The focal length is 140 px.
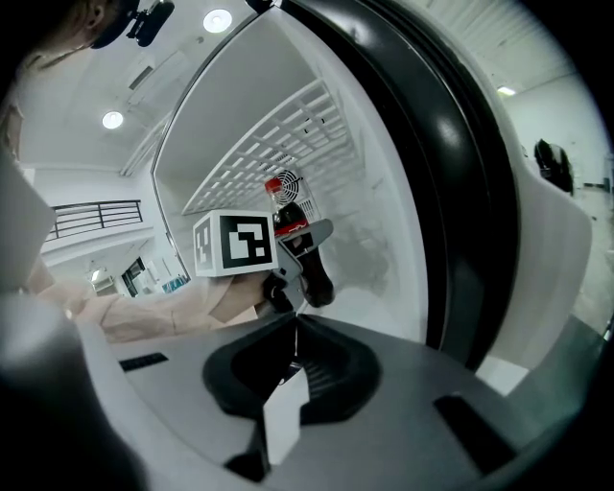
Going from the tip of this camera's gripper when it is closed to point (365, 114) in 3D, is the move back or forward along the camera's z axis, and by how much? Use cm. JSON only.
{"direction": "back", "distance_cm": 3.7}

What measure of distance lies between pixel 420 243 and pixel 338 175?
0.24 m

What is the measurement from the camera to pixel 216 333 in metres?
0.07

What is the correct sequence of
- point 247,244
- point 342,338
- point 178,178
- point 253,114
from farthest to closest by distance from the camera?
point 178,178
point 253,114
point 247,244
point 342,338

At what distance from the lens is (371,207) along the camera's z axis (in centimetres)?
26.3

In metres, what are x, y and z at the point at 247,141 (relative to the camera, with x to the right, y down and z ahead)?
(-0.071, -0.131, 0.155)

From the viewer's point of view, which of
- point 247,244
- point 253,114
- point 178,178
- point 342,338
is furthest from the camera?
point 178,178

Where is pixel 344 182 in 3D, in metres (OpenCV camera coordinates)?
(0.084, -0.124, 0.273)

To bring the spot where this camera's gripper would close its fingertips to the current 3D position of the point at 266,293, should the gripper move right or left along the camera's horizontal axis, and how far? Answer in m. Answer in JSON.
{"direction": "left", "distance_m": 0.042}

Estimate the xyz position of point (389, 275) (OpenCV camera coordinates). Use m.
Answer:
(0.182, 0.066, 0.275)

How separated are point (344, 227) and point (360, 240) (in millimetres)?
42

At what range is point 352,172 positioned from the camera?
0.26 metres

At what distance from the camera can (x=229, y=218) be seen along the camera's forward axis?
0.428 feet

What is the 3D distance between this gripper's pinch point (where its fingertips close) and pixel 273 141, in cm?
21.8

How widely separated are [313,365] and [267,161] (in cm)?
27.9

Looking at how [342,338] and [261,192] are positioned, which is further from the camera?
[261,192]

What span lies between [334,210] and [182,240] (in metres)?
0.34

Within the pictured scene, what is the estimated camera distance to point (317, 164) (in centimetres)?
28.4

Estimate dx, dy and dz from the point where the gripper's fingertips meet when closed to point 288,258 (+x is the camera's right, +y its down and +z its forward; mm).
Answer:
(-10, -37, 63)

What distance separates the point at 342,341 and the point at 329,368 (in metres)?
0.02

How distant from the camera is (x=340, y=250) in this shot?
0.32 m

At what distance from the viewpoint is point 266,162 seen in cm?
23.1

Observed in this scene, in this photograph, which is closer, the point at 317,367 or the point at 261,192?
the point at 317,367

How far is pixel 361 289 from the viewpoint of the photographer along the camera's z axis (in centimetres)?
31.2

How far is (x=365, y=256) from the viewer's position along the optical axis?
297mm

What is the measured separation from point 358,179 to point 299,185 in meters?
0.13
